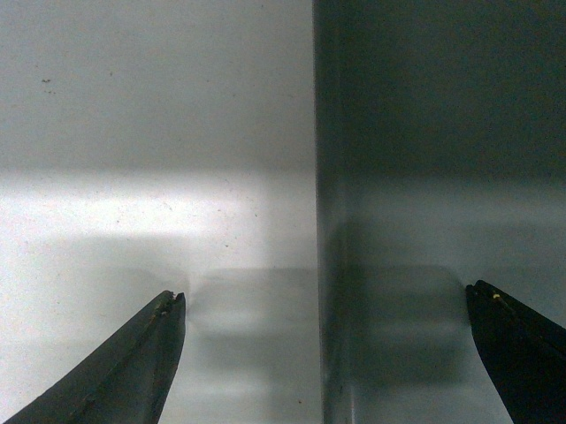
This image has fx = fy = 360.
remaining end effector advance to the silver tray at pixel (424, 177)? -> 1.0 inches
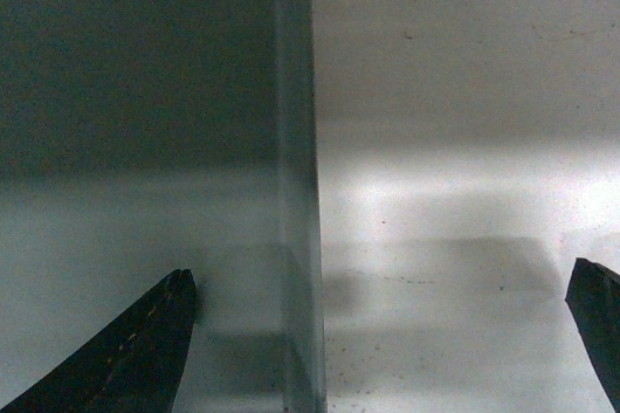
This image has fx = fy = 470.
remaining end effector advance to the silver tray at pixel (117, 63)? -> 1.4 inches
